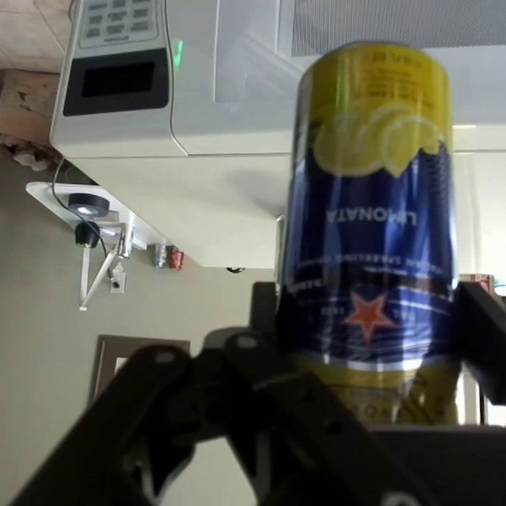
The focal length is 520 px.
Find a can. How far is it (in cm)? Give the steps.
Pixel: (372, 197)
Opposite edges: (284, 233), (454, 233)
Span in pixels = 454 − 284 = 170 px
Actual span ≈ 5.0 cm
Depth = focal length × actual span / span in pixels = 520 × 5.0 / 170 = 15.3 cm
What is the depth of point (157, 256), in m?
2.526
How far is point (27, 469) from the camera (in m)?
2.349
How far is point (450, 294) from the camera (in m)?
0.146
